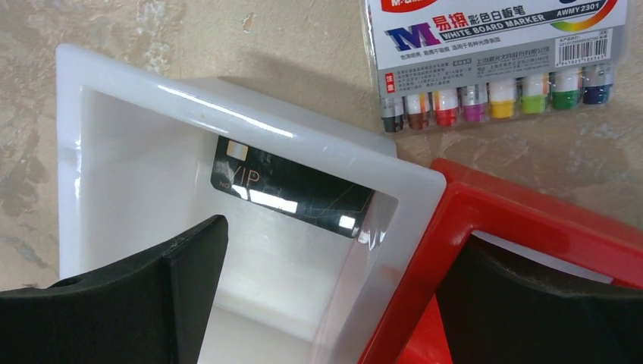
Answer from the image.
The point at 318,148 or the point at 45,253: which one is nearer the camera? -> point at 318,148
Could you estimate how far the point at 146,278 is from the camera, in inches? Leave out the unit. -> 3.3
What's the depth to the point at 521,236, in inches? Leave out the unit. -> 3.6
